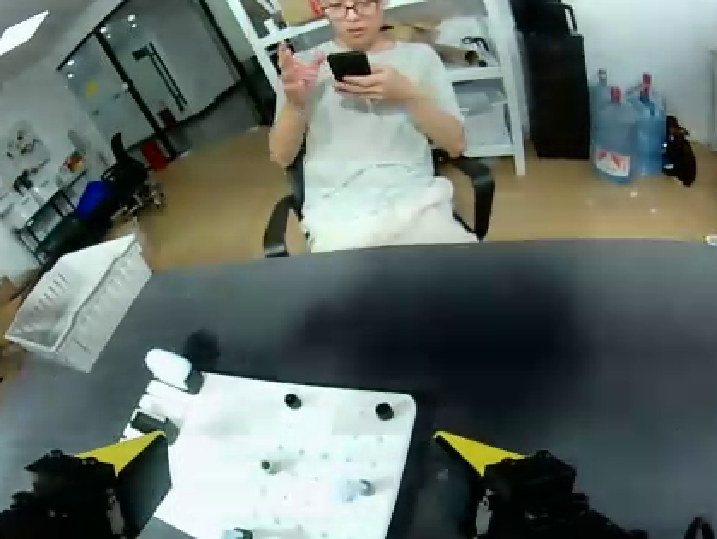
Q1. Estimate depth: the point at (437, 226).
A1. 0.82 m

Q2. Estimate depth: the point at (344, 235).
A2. 0.84 m

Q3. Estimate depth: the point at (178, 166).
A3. 3.90 m

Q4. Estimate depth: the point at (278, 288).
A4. 0.42 m

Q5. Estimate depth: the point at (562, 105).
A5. 1.56 m

